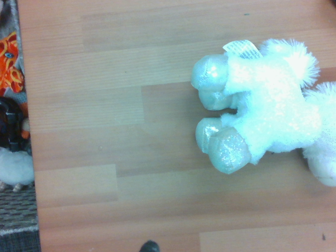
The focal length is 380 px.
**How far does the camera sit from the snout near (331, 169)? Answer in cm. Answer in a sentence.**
The camera is separated from the snout near (331, 169) by 34.7 cm.

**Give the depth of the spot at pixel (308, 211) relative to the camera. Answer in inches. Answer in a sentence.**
The spot at pixel (308, 211) lies at roughly 15.2 in from the camera.

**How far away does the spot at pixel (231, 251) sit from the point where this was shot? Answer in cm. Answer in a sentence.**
Along the camera's viewing axis, the spot at pixel (231, 251) is 38.8 cm out.

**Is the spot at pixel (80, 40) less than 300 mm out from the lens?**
no

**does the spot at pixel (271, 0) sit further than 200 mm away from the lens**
yes

